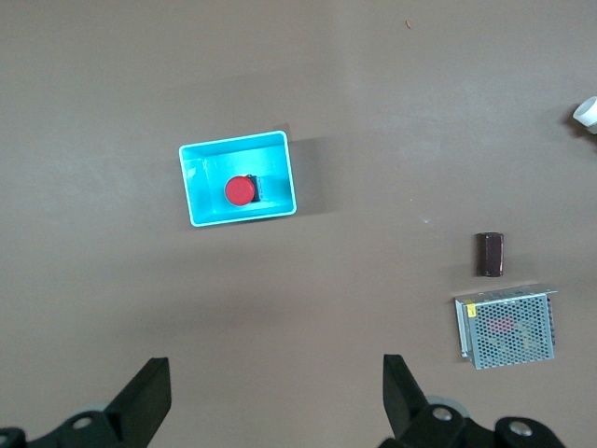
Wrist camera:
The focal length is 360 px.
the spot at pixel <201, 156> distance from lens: 0.530 meters
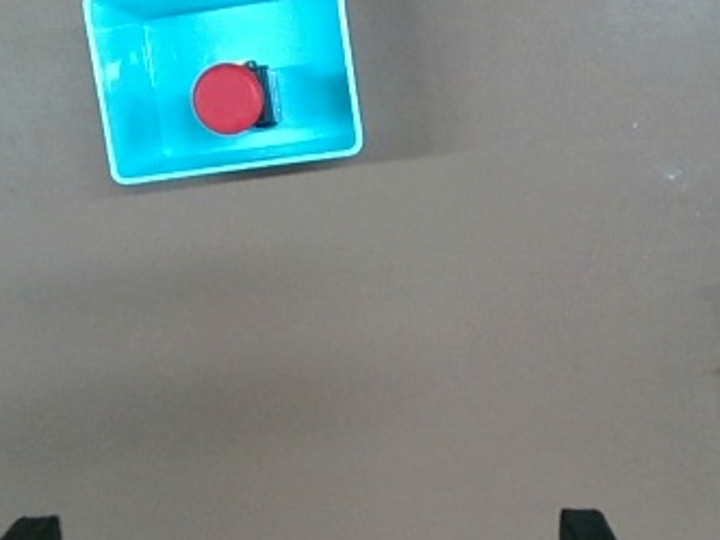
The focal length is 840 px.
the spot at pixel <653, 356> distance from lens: 0.542 meters
